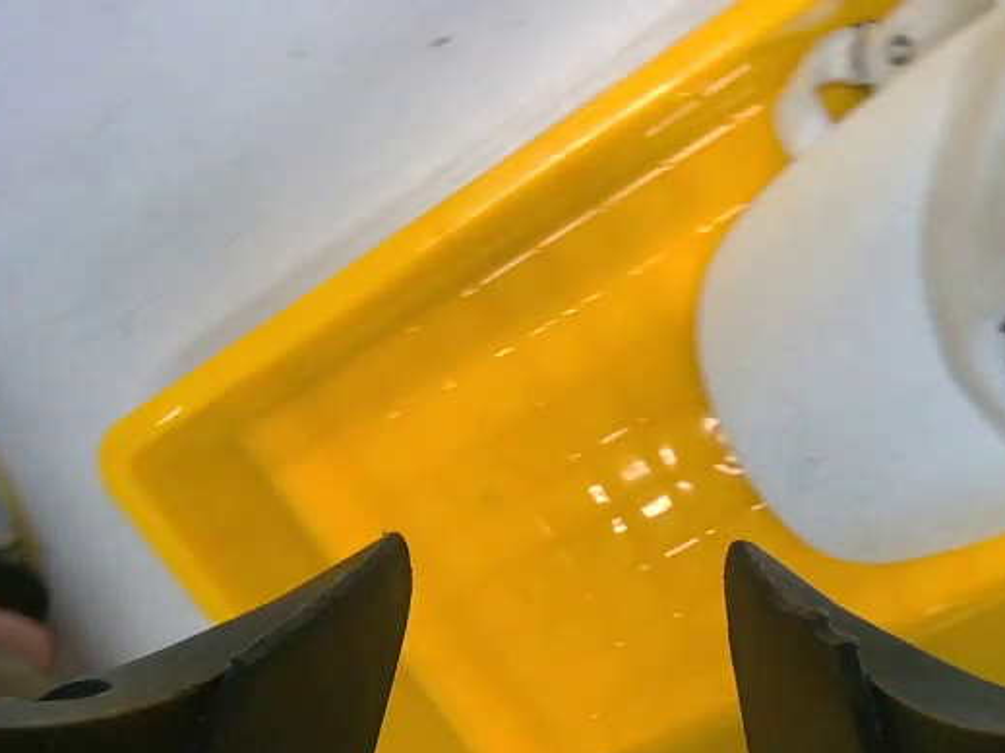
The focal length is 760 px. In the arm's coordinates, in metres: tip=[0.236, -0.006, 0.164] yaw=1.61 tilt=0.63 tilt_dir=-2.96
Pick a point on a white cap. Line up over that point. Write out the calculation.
White cap: pixel (984, 291)
Where the gripper would land: (621, 418)
Gap right in the image ≈ 0.104 m
Gap up in the image ≈ 0.050 m
Image right, in the arm's axes = (cos(yaw), sin(yaw)) = (cos(1.61), sin(1.61)) = (-0.039, 0.999)
Image up, in the arm's axes = (-sin(yaw), cos(yaw)) = (-0.999, -0.039)
Move = gap right × image right + gap up × image up = 0.104 × (-0.039, 0.999) + 0.050 × (-0.999, -0.039) = (-0.054, 0.102) m
Goal = tip + move = (0.236, -0.006) + (-0.054, 0.102) = (0.182, 0.096) m
Distance to move = √((-0.054)² + 0.102²) = 0.115 m
Lined up to begin with (within 0.02 m)? 0.115 ≥ 0.02, so no
